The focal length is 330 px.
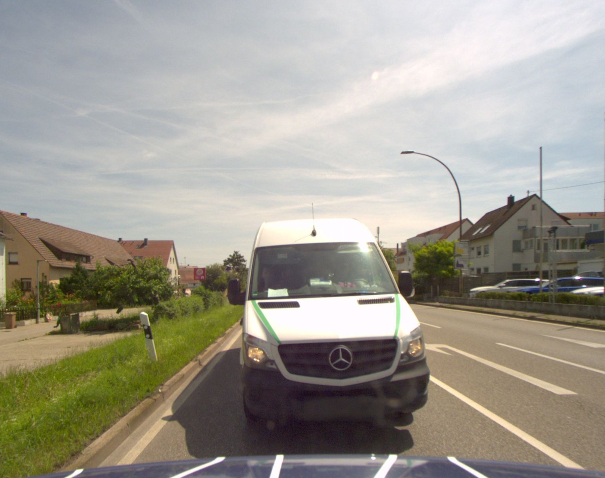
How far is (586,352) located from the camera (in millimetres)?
7604

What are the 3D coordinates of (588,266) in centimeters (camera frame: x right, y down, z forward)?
(2074, 221, 2598)

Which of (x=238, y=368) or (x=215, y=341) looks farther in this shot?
(x=215, y=341)

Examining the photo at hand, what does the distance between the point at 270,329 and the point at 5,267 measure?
117ft

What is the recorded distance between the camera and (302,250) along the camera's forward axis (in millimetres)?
4476

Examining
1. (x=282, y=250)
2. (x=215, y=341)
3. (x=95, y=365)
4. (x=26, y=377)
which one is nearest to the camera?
(x=282, y=250)

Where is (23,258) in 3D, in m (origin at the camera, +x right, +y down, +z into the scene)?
(-29.45, 2.07, 33.31)

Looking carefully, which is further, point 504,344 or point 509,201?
point 509,201

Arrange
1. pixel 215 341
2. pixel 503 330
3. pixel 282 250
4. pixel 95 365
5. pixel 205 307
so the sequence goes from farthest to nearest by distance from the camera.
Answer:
pixel 205 307, pixel 503 330, pixel 215 341, pixel 95 365, pixel 282 250

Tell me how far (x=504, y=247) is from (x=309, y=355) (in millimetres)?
46310

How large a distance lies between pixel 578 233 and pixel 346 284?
46.4 meters

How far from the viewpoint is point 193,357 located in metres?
6.71

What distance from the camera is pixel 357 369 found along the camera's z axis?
2850mm

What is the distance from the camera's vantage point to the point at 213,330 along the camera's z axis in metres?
10.4

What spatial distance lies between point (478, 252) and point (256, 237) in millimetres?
48152

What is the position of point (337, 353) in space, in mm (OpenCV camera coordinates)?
(301, 1014, 2868)

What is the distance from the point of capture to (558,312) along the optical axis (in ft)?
43.7

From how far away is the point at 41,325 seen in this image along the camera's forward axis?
777 inches

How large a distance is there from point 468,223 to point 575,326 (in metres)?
58.4

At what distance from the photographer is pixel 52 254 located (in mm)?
34968

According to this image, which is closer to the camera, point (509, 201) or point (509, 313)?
point (509, 313)

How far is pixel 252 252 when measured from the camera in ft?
14.9

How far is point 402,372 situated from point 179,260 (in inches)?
3058
